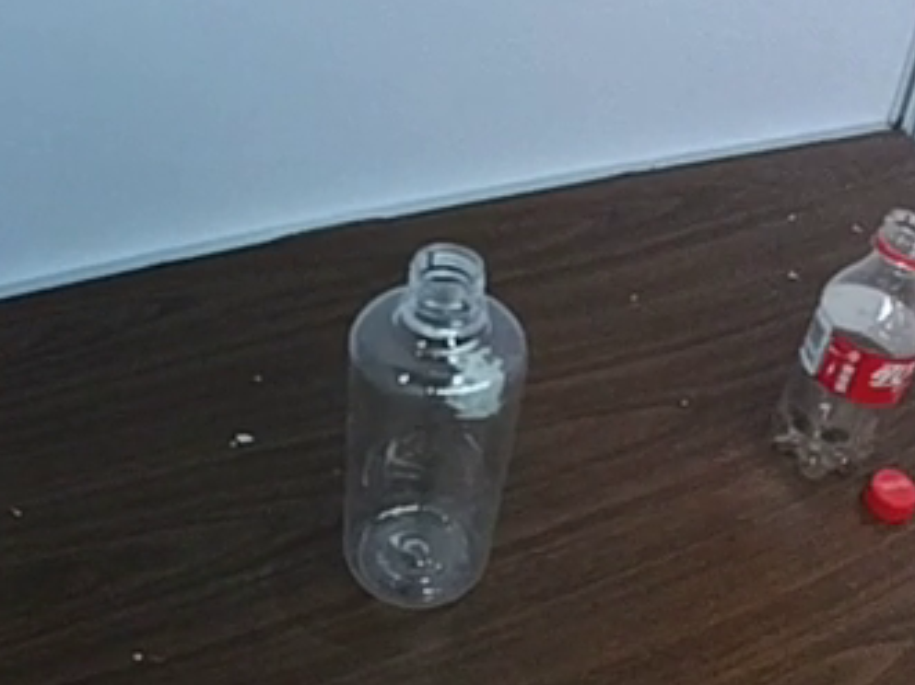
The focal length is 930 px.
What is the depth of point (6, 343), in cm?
55.6
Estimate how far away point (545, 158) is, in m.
0.724
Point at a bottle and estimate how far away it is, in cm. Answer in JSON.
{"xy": [440, 354], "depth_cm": 33.1}
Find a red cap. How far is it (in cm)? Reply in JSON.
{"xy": [888, 493], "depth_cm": 44.5}
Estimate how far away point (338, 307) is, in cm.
58.5
